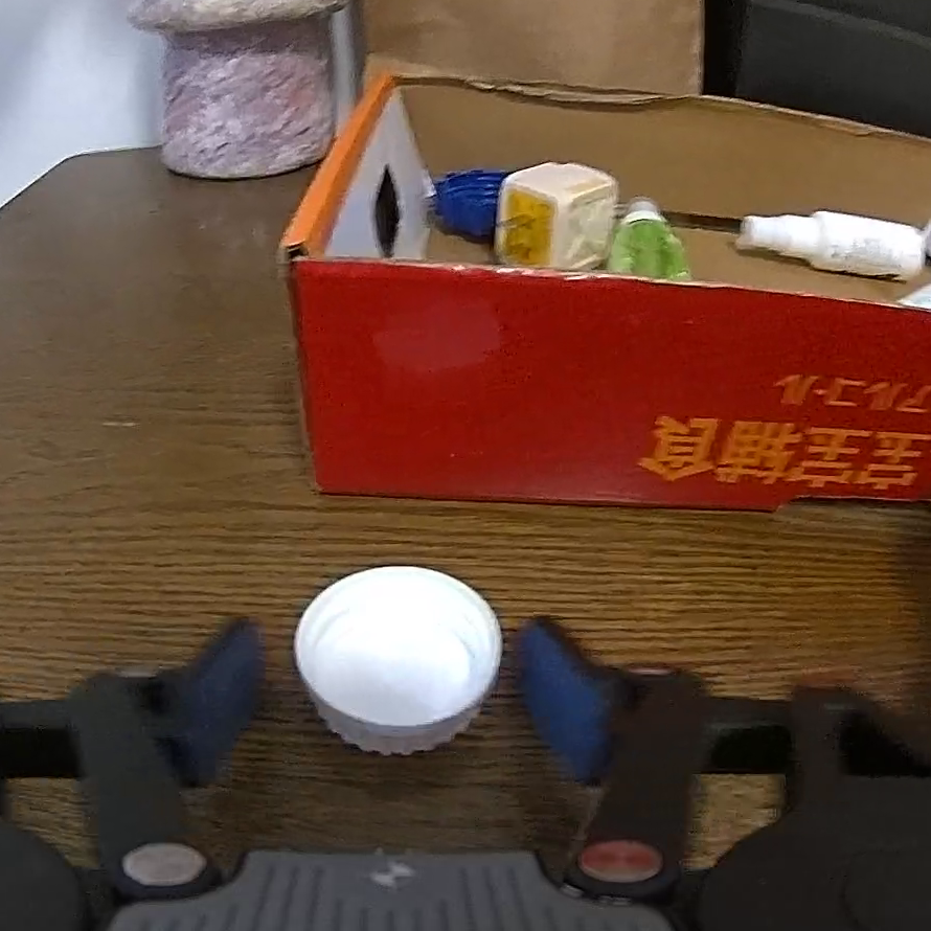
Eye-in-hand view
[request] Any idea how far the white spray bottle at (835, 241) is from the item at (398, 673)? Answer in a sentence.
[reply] A straight line from the white spray bottle at (835, 241) to the item at (398, 673) would be 30.5 cm long.
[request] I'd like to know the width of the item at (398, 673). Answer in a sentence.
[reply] The physical width of the item at (398, 673) comes out to 4.0 cm.
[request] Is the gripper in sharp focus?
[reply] No, the gripper looks blurry.
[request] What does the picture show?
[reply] A gripper with blue-tipped fingers is around a round white object on a wooden table, with an open red box holding small items behind it.
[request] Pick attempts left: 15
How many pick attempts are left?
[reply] There are 15 pick attempts left.
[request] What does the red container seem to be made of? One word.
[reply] Cardboard
